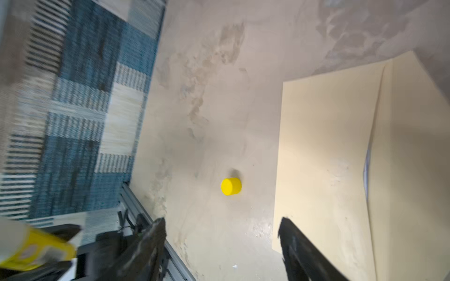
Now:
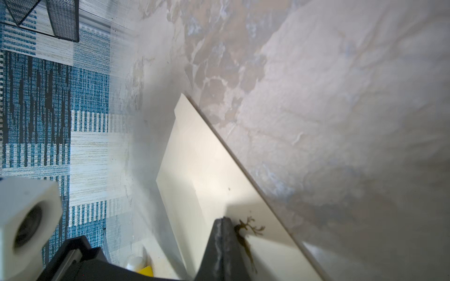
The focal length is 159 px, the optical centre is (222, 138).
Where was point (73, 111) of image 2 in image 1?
[119, 63]
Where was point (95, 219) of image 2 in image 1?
[118, 171]
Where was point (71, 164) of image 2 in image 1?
[107, 113]
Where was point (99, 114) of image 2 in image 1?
[139, 72]
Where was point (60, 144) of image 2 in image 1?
[103, 91]
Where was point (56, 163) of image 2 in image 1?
[96, 108]
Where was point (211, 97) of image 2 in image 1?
[348, 43]
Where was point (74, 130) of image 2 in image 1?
[117, 81]
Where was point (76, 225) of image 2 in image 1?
[101, 172]
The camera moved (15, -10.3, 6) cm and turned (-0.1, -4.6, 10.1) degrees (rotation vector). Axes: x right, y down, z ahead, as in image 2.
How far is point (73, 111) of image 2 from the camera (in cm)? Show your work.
In image 1: (119, 63)
Lens distortion: small, but non-square pixels can throw off triangulation
Depth by eye: about 55.3 cm
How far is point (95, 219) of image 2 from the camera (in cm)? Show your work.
In image 1: (118, 171)
Lens distortion: small, but non-square pixels can throw off triangulation
Depth by eye: about 61.2 cm
